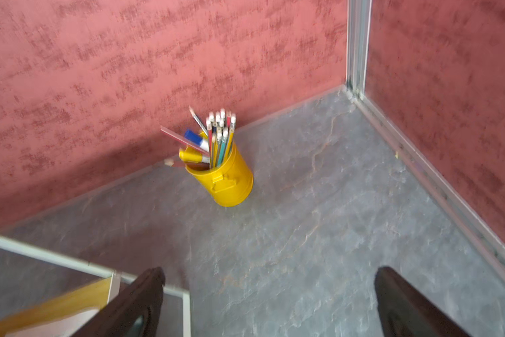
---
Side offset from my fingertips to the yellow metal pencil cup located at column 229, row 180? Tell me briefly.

Something like 2.5 in left.

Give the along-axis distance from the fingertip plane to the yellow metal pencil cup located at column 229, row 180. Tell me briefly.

10.1 in more.

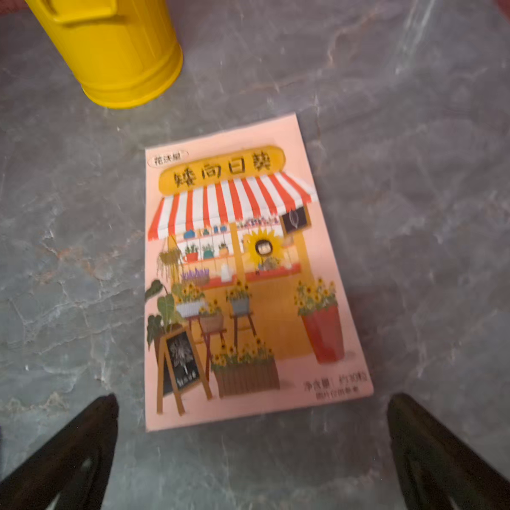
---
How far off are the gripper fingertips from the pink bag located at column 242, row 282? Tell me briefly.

Around 3.2 in, I'd say.

